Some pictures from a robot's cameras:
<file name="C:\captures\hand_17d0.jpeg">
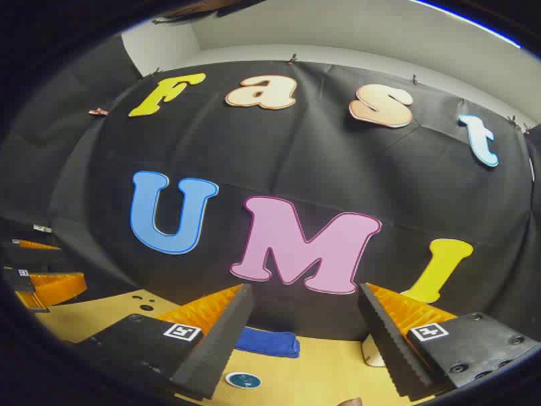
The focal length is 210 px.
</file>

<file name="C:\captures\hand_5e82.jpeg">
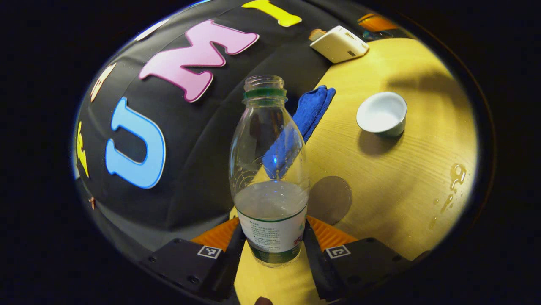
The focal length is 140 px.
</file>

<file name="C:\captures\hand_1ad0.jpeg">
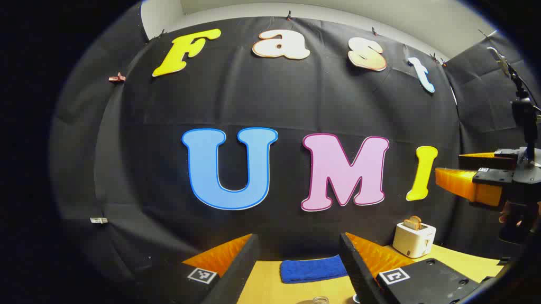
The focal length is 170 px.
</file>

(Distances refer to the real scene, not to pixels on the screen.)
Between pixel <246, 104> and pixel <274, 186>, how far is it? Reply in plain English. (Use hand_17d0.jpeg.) My estimate is 32.6cm.
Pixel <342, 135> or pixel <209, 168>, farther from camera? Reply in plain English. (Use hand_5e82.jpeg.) Pixel <209, 168>.
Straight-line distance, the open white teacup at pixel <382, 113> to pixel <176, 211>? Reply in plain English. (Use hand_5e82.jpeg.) Roughly 75.2cm.
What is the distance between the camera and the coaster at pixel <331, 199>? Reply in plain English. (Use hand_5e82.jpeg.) About 19.9cm.
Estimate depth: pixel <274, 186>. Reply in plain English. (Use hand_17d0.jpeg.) 54.1cm or so.
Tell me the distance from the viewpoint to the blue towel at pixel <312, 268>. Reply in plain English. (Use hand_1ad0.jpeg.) Estimated at 53.2cm.
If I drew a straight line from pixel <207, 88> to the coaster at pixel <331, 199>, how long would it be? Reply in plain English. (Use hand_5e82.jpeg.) Estimated: 44.4cm.
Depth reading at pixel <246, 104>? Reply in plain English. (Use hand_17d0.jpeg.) Approximately 57.3cm.
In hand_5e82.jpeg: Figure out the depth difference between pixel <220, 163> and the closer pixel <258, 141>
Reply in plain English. Approximately 36.9cm.
